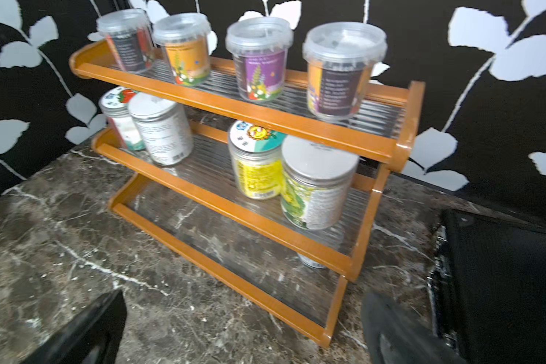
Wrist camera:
Operator: Say whether the arm needs to shift left or right to align with the tin can at (317, 166).
Robot: Right.
